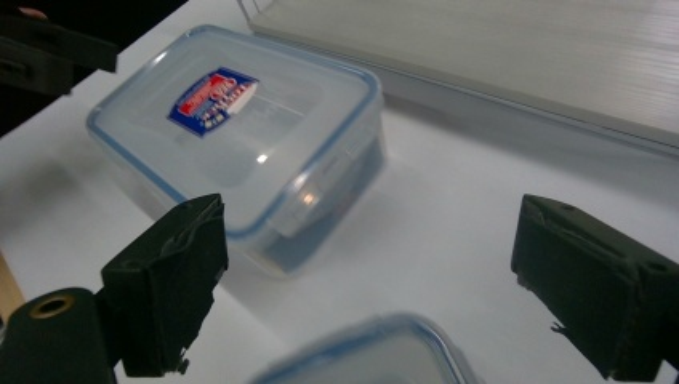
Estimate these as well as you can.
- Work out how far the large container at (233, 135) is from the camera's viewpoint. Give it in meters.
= 0.199
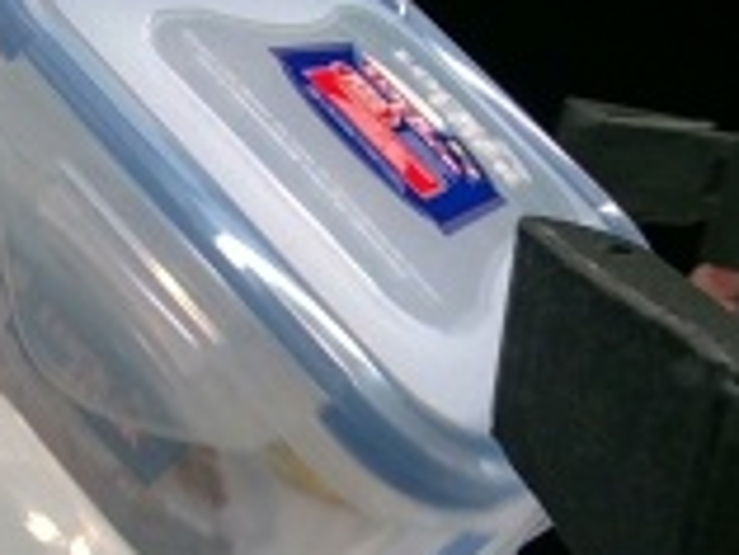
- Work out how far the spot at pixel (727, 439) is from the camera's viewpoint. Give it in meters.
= 0.082
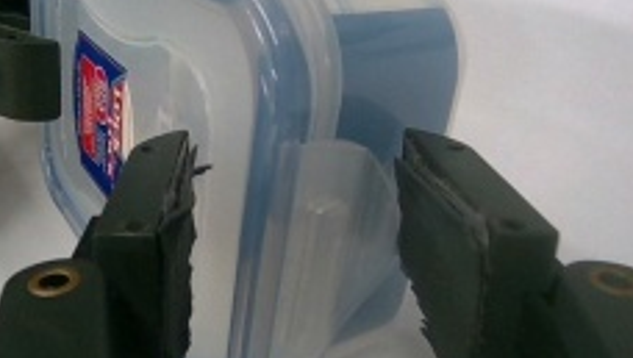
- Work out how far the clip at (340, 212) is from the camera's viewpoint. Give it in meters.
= 0.098
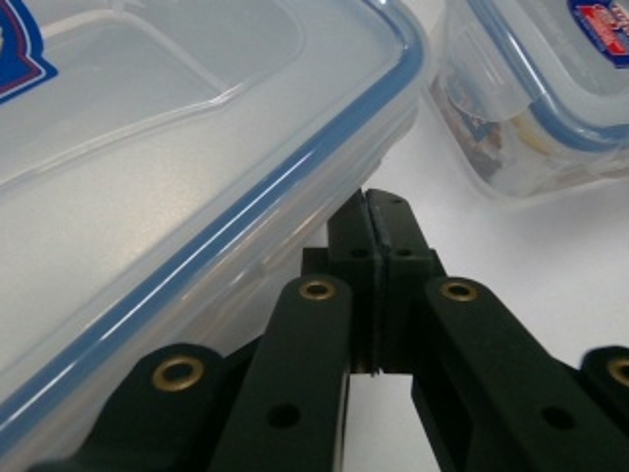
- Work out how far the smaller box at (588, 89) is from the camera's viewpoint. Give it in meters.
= 0.145
